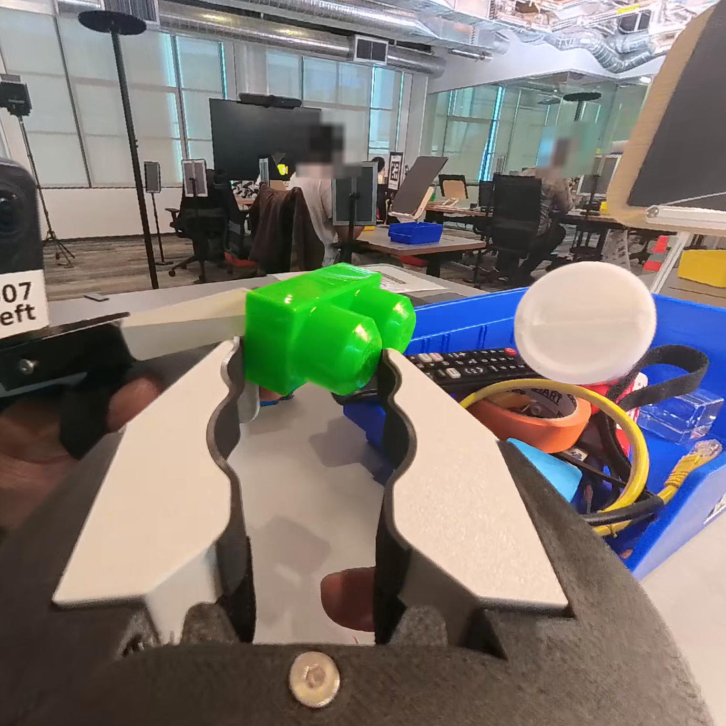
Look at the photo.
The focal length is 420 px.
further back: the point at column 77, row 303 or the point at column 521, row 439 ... the point at column 77, row 303
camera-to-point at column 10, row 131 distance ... 449.6 centimeters
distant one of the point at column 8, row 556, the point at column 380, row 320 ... the point at column 380, row 320
